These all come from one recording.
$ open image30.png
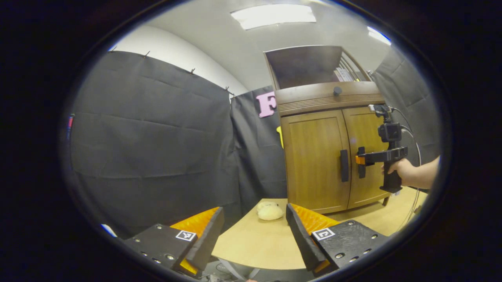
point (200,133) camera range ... 112.1 cm
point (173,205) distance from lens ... 70.7 cm
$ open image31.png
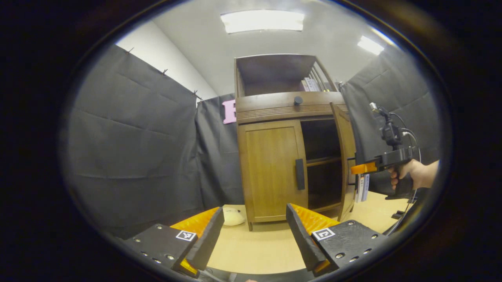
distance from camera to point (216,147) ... 121.1 cm
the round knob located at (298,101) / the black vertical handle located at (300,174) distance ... 32.1 cm
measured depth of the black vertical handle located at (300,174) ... 41.4 cm
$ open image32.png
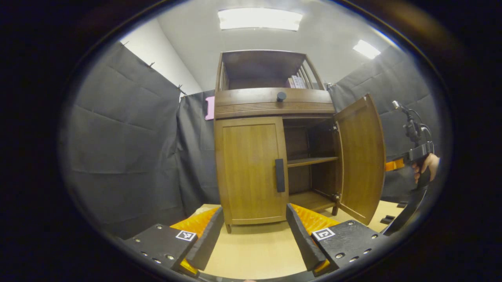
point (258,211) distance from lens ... 43.2 cm
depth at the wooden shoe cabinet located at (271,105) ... 46.8 cm
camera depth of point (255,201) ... 43.6 cm
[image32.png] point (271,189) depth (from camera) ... 44.1 cm
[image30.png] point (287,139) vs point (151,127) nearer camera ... Point (287,139)
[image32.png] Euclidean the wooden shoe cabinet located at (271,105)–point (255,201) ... 42.3 cm
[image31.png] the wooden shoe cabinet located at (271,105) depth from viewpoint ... 47.5 cm
